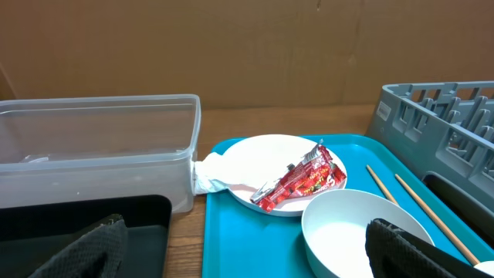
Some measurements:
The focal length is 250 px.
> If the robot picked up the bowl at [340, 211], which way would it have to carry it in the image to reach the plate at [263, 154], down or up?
up
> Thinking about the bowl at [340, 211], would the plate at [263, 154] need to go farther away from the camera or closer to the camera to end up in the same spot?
closer
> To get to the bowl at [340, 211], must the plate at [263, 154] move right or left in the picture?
right
